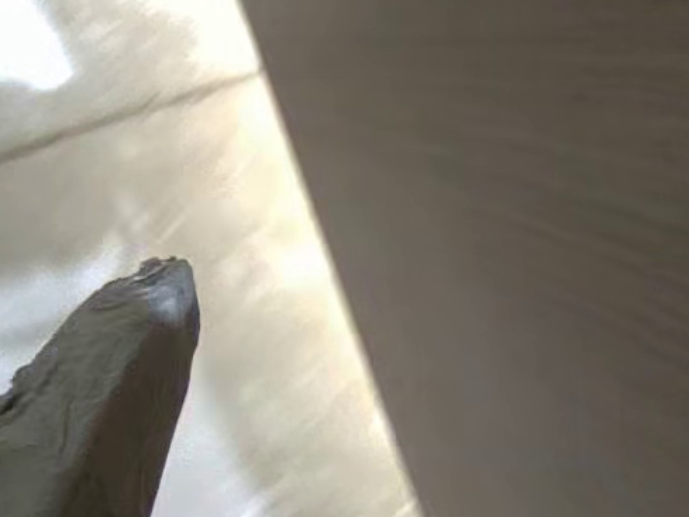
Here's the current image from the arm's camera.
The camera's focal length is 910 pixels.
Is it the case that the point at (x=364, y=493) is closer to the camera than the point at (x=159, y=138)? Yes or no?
no
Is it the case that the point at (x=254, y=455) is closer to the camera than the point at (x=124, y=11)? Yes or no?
no
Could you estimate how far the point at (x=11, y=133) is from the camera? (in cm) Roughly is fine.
Roughly 45 cm from the viewpoint.
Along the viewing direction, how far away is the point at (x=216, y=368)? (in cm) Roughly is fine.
Its depth is about 50 cm.
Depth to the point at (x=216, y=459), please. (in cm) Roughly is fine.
The camera is 52 cm from the point at (x=216, y=459).
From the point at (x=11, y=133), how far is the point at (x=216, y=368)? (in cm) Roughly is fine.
I'd say 15 cm.
